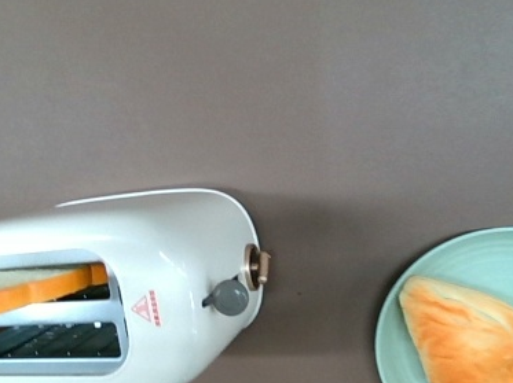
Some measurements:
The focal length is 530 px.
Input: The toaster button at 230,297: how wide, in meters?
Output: 0.024 m.
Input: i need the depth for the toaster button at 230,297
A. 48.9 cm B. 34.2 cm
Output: B. 34.2 cm
